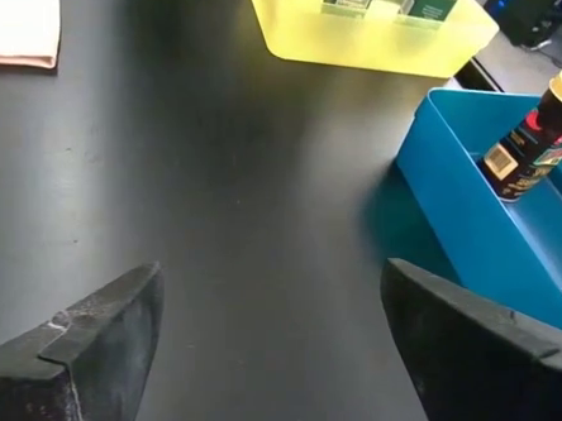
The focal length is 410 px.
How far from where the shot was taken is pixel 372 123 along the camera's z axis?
41.0cm

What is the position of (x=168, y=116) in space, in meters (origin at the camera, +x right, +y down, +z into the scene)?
(-0.092, -0.076, 0.332)

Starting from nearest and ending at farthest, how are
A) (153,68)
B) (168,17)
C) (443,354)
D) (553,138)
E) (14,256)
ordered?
(443,354) → (14,256) → (553,138) → (153,68) → (168,17)

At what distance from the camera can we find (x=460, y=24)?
0.441 metres

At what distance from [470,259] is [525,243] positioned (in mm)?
49

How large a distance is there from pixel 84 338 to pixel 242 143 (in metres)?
0.285

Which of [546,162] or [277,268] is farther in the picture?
[546,162]

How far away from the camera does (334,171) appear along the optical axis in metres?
0.352

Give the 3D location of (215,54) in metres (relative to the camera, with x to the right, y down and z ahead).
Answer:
(-0.065, -0.154, 0.405)

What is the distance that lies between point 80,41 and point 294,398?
1.129 ft

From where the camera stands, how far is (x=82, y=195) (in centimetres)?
26.3

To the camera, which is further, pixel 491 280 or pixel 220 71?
pixel 220 71

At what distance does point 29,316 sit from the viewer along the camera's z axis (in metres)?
0.209

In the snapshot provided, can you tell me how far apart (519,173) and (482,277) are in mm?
119

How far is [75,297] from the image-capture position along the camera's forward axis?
223mm

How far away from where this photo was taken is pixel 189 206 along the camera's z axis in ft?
0.934

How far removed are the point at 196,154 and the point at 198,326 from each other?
13.8 cm

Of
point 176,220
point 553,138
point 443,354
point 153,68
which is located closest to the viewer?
point 443,354

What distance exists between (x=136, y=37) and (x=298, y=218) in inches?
9.48

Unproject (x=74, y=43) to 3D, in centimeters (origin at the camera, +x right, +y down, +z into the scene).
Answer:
(-18.5, -14.9, 35.3)

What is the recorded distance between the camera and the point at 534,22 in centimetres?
289.4

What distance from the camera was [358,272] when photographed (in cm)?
29.5

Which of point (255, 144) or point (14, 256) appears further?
point (255, 144)
